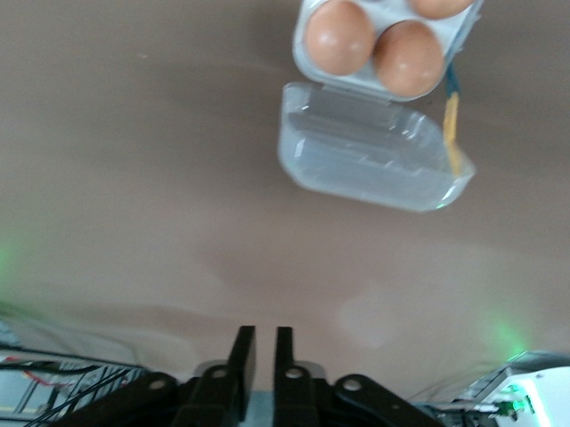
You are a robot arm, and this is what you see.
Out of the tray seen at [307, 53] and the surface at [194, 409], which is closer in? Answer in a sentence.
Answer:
That would be the surface at [194, 409].
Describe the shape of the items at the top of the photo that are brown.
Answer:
They are rounded ovals with smooth, curved surfaces.
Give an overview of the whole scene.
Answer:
A clear plastic carton holding brown eggs sits open on a plain brownish surface, with a slim blue and yellow item partly behind it. The black fingers of a gripper reach in from the bottom edge. Dark wire-like bars show at the lower left, and a white object with a green glow is at the lower right.
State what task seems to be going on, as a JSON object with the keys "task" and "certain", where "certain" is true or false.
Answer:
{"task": "handling eggs or their open carton with a gripper", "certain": false}
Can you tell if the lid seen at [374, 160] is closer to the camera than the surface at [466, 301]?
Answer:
Yes
